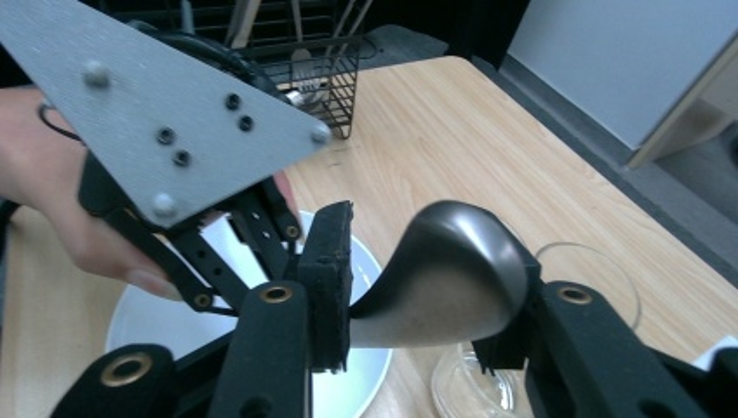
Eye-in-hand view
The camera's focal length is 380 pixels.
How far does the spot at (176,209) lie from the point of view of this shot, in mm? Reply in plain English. The camera is separated from the spot at (176,209) by 102 mm.
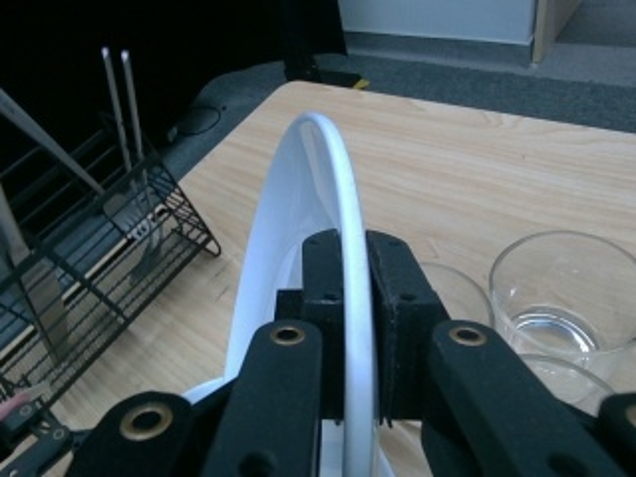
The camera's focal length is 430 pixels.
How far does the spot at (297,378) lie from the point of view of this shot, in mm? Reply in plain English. The camera is separated from the spot at (297,378) by 60 mm.
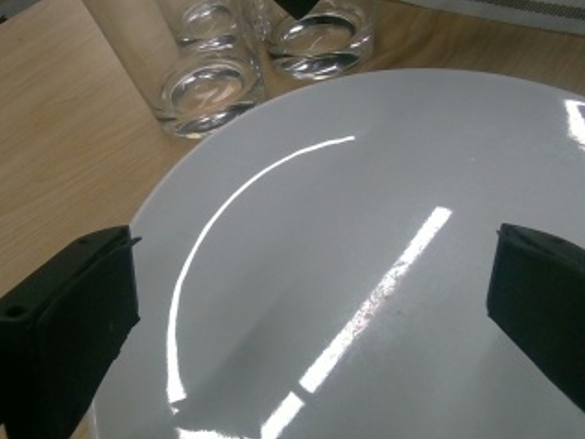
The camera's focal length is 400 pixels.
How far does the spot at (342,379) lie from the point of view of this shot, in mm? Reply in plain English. The camera is separated from the spot at (342,379) by 129 mm.
